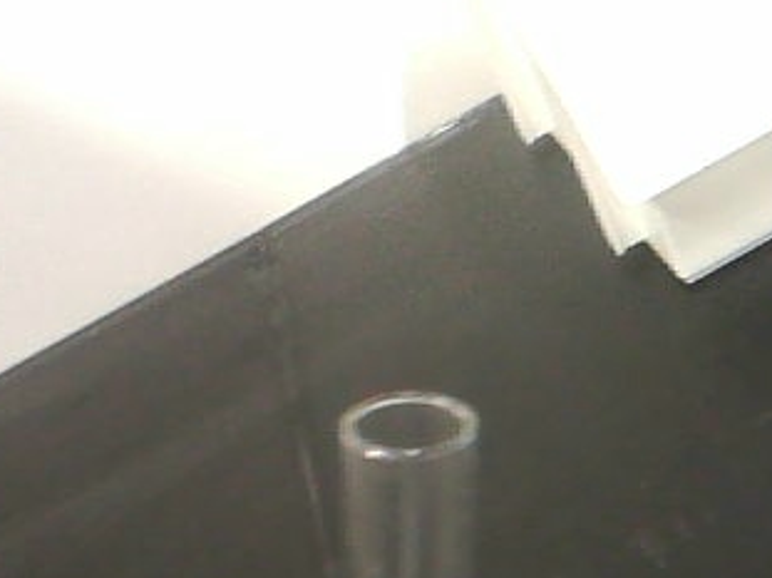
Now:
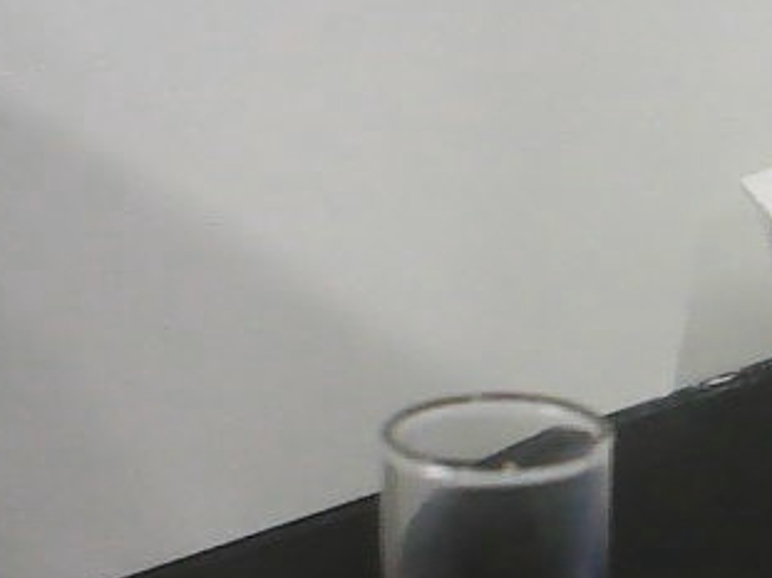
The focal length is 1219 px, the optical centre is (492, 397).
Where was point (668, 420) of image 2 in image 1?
[403, 173]
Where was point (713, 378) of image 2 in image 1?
[437, 128]
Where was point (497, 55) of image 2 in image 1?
out of view
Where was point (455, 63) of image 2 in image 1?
out of view
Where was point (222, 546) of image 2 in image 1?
out of view
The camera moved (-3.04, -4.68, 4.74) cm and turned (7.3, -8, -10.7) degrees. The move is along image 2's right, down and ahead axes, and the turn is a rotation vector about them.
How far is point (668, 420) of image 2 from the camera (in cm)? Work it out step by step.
Same point in image 1: (403, 173)
Lens distortion: small
With the camera's turn undone = (403, 173) rotated by (-7.3, 8, 10.7) degrees = (601, 333)
Disparity in y = 333 - 420 = -87 px
Pixels from centre = 333 - 397 = -64 px
Depth = (focal length * move down - pixels from centre * move ahead) / disparity = (1219 * (-4.68) - (-64) * 4.74) / (-87) = (-5704.92 - (-303.36)) / (-87) = -5401.56 / (-87) = 62.1 cm
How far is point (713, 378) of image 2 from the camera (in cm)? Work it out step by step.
Same point in image 1: (437, 128)
Lens distortion: small
With the camera's turn undone = (437, 128) rotated by (-7.3, 8, 10.7) degrees = (642, 296)
Disparity in y = 296 - 378 = -82 px
Pixels from centre = 296 - 397 = -101 px
Depth = (focal length * move down - pixels from centre * move ahead) / disparity = (1219 * (-4.68) - (-101) * 4.74) / (-82) = (-5704.92 - (-478.74)) / (-82) = -5226.18 / (-82) = 63.7 cm
